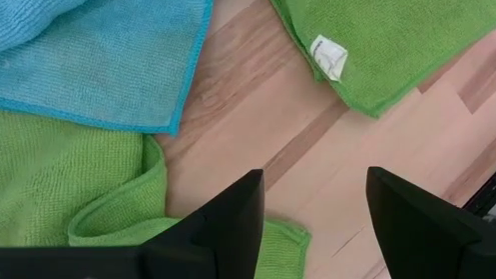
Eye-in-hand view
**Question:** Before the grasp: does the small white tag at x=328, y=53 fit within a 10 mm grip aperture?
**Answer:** No

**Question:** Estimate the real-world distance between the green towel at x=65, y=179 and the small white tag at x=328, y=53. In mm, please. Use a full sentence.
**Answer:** distance from the green towel at x=65, y=179 to the small white tag at x=328, y=53 is roughly 168 mm

